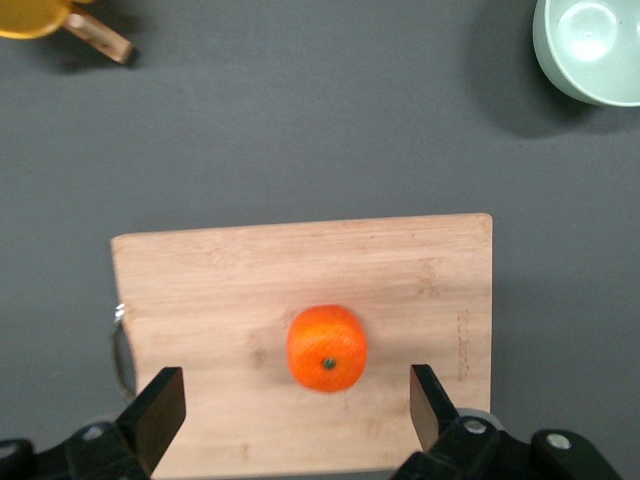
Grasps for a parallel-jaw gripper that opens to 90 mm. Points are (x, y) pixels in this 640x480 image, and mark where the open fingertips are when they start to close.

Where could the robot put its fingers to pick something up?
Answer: [[275, 346], [378, 344]]

